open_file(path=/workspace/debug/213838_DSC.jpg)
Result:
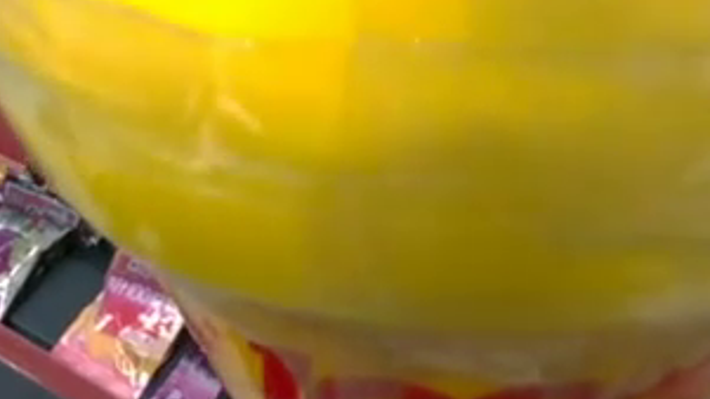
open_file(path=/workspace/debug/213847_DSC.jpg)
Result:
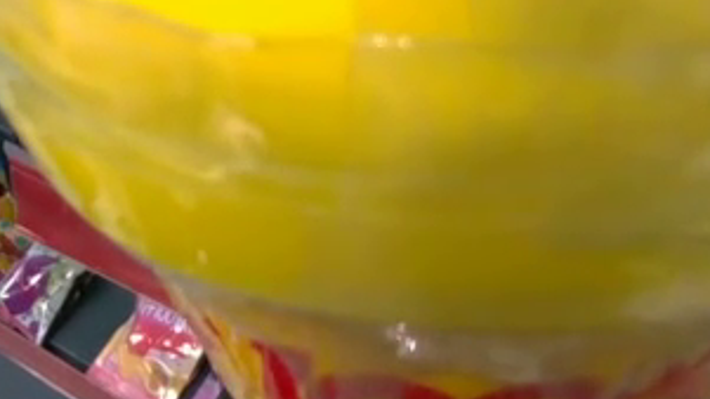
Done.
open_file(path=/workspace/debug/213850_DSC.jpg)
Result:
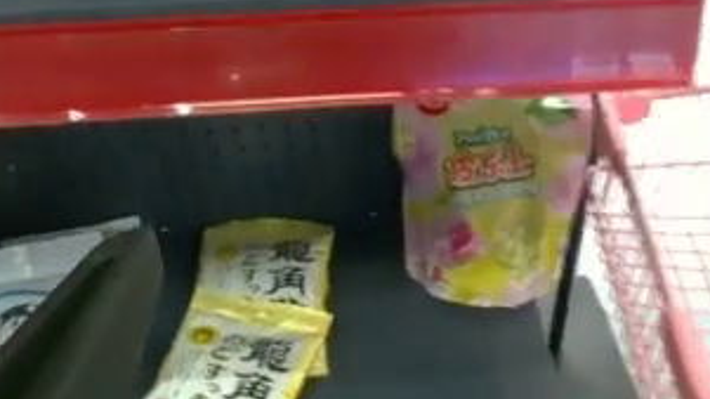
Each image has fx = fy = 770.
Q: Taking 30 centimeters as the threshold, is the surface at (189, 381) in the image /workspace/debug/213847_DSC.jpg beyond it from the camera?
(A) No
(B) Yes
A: (B)
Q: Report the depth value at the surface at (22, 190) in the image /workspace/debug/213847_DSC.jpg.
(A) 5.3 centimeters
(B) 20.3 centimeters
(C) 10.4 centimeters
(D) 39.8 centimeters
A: (D)
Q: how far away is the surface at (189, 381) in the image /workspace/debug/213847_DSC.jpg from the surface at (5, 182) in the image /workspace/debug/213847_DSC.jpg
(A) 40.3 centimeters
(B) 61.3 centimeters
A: (A)
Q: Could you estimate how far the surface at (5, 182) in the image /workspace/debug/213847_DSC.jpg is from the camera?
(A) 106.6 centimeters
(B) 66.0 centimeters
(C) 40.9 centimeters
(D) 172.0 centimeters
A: (C)
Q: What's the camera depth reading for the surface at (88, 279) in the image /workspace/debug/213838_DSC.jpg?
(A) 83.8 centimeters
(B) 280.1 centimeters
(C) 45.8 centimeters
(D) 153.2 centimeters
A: (A)
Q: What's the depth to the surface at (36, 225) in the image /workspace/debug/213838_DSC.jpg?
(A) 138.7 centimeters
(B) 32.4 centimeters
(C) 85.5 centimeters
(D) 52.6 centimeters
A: (C)
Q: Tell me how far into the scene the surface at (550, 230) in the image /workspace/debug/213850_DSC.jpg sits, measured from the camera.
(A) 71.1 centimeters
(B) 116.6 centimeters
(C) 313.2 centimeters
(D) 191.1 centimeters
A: (A)
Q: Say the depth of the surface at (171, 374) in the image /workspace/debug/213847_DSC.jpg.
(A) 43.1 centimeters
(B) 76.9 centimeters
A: (B)
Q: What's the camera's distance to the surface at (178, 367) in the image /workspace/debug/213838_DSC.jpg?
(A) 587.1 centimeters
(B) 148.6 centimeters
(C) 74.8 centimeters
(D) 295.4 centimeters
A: (C)
